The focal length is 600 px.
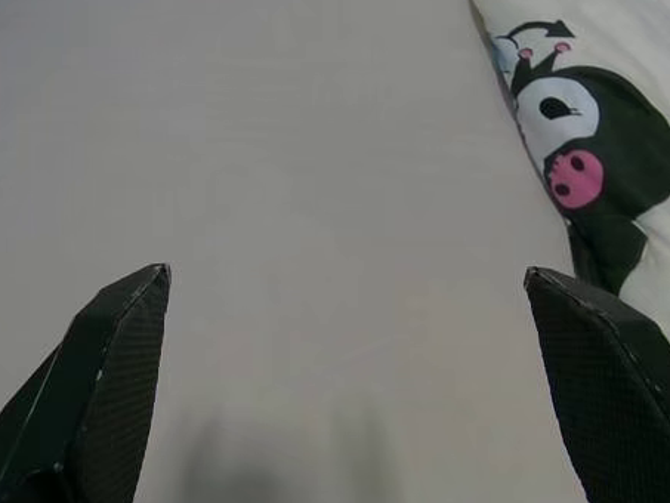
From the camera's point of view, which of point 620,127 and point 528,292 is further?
point 620,127

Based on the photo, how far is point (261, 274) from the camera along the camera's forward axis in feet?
1.248

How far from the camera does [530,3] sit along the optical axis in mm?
482

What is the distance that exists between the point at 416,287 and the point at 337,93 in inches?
7.33

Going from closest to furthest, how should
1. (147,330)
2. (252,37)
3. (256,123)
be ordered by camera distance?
(147,330) < (256,123) < (252,37)

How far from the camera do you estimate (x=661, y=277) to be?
1.155ft

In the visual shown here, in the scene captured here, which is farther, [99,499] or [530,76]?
[530,76]

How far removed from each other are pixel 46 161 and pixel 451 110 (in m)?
0.312

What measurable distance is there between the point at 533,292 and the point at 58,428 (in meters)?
0.083

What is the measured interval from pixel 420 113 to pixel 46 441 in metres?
0.423

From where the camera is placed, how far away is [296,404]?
1.097 ft

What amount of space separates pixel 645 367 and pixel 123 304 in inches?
2.79

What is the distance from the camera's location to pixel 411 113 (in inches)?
18.10

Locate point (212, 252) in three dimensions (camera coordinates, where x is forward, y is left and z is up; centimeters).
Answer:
(39.2, 8.0, -0.1)

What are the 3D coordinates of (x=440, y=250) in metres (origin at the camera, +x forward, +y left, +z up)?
(0.388, -0.066, 0.001)

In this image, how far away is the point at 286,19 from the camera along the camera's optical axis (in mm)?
544

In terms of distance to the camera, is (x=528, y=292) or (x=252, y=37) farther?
(x=252, y=37)

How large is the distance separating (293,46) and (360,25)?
64 mm

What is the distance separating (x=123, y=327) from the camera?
84 millimetres

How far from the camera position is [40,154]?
0.453m

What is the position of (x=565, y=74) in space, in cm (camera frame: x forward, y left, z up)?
(43.2, -16.4, 12.6)

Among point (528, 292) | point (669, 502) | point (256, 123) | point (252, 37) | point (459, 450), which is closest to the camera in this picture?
point (669, 502)

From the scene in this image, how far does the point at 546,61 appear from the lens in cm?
44.4
